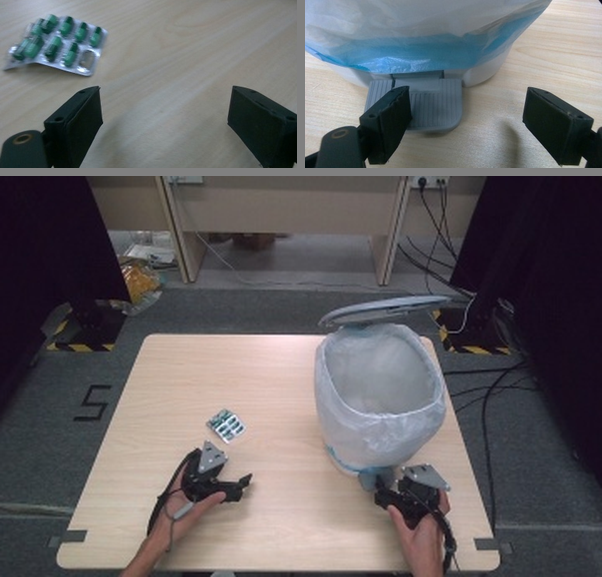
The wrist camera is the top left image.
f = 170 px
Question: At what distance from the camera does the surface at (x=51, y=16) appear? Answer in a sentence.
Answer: From the look of it, the surface at (x=51, y=16) is 15.3 cm from the camera.

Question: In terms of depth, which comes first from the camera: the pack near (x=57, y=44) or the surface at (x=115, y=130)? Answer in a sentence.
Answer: The pack near (x=57, y=44) and the surface at (x=115, y=130) differ in depth, and the closer of them is the surface at (x=115, y=130).

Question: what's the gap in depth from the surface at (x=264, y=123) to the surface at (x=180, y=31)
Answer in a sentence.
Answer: In this image, the surface at (x=180, y=31) is behind the surface at (x=264, y=123) by roughly 9.6 cm.

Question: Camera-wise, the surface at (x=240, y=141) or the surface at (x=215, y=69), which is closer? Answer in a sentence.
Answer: From the camera's viewpoint, the closer of the surface at (x=240, y=141) and the surface at (x=215, y=69) is the surface at (x=240, y=141).

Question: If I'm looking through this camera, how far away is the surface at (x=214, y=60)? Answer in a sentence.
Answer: The distance from the camera to the surface at (x=214, y=60) comes out to 14.4 cm.

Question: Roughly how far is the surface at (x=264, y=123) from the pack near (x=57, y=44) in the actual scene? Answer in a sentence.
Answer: Measured in 3D, the distance from the surface at (x=264, y=123) to the pack near (x=57, y=44) is 15.0 cm.

